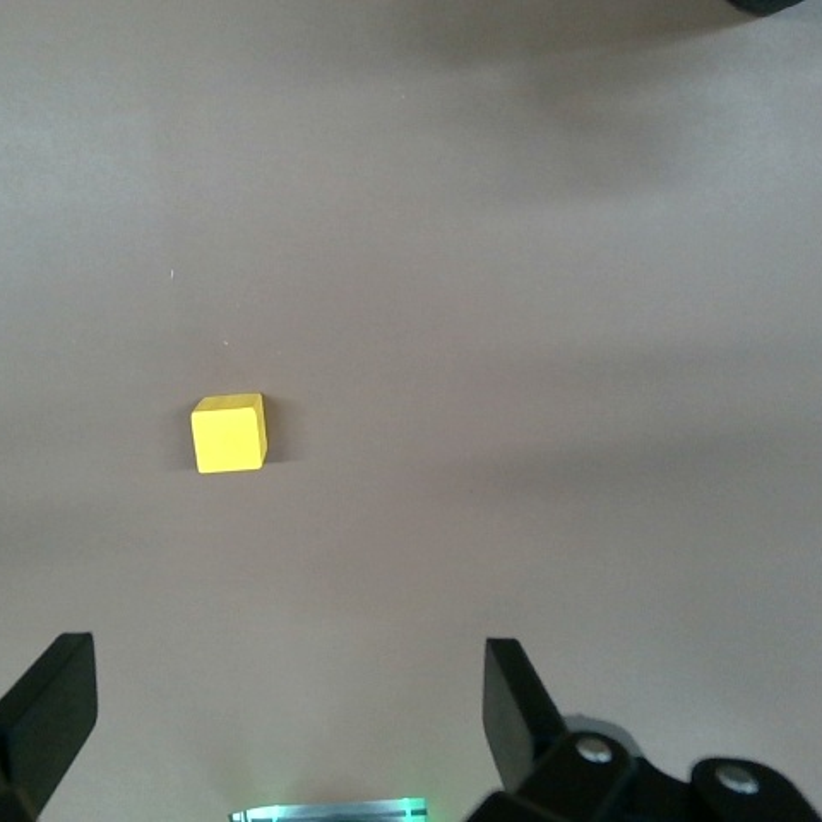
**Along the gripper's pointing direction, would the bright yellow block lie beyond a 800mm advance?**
Nope.

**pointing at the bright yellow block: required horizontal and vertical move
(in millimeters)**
Left 70mm, then up 14mm.

